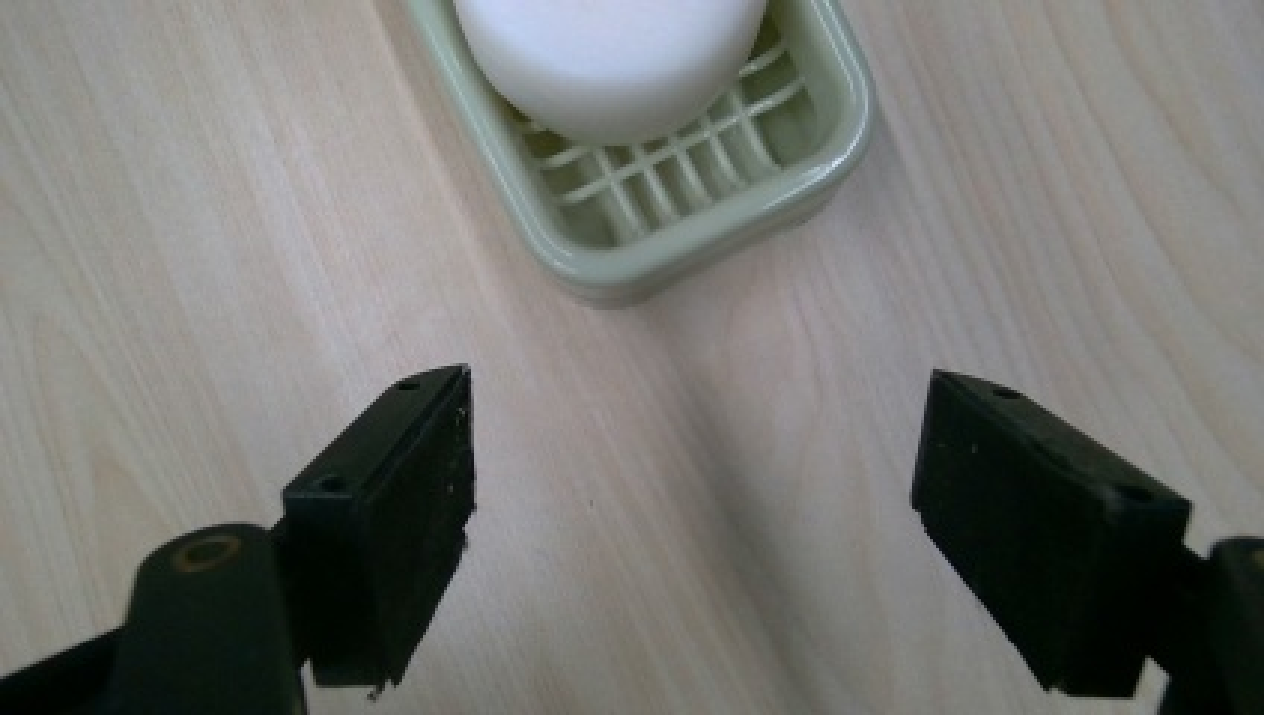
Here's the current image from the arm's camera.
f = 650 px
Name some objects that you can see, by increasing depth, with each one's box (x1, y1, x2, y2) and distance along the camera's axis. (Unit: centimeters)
- white soap bar: [456, 0, 766, 146]; 12.1 cm
- green plastic soap dish: [408, 0, 873, 304]; 15.4 cm

